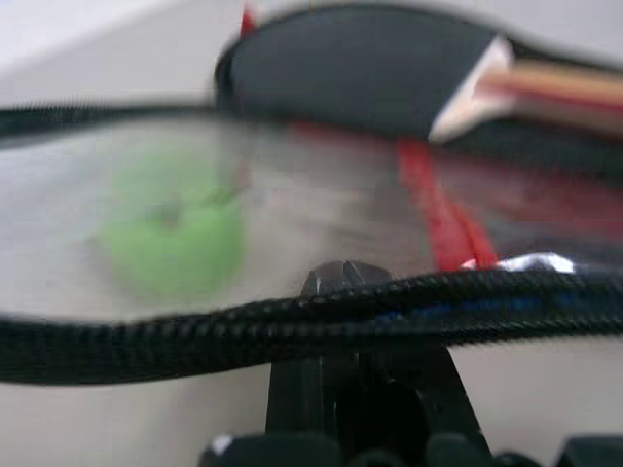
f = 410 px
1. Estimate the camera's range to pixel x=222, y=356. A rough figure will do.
8 cm
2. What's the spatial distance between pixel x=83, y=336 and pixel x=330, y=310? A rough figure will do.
6 cm
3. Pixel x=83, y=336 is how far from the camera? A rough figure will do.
9 cm
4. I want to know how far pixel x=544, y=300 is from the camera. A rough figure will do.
10 cm
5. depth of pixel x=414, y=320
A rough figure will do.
9 cm
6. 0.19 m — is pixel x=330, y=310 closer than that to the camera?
yes
